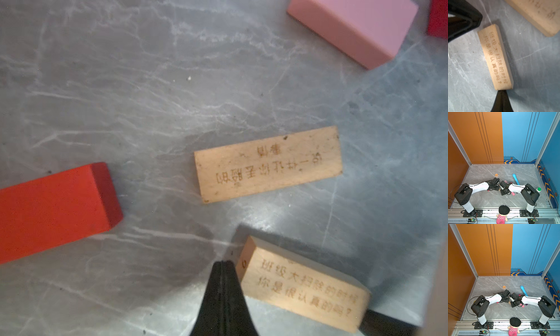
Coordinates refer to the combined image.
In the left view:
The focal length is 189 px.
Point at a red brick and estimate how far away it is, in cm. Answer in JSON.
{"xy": [35, 215], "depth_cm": 8.3}
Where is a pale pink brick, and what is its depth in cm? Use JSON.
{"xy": [354, 29], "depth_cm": 9.5}
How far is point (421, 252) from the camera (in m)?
0.126
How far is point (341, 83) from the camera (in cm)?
11.1
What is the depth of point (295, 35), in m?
0.106
